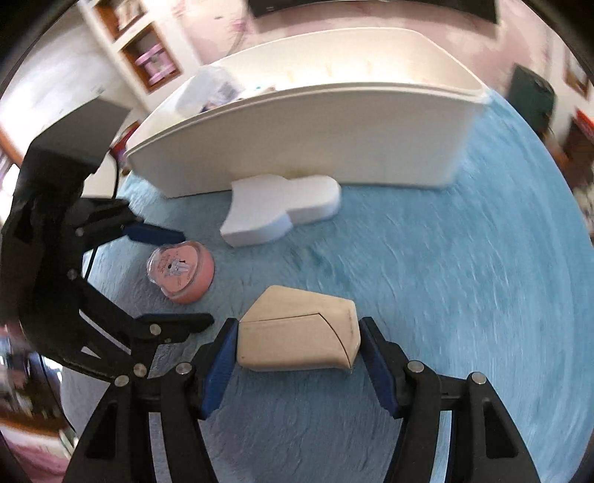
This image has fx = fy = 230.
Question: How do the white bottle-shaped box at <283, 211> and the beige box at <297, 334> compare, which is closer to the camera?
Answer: The beige box.

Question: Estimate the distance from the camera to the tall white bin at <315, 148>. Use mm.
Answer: 132 millimetres.

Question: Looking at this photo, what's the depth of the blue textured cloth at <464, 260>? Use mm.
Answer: 115 millimetres.

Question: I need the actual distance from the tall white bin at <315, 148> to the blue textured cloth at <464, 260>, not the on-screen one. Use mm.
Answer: 117 millimetres.

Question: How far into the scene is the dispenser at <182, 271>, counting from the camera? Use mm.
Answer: 146 millimetres.

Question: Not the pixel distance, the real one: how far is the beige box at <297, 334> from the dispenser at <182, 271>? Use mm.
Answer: 96 millimetres.

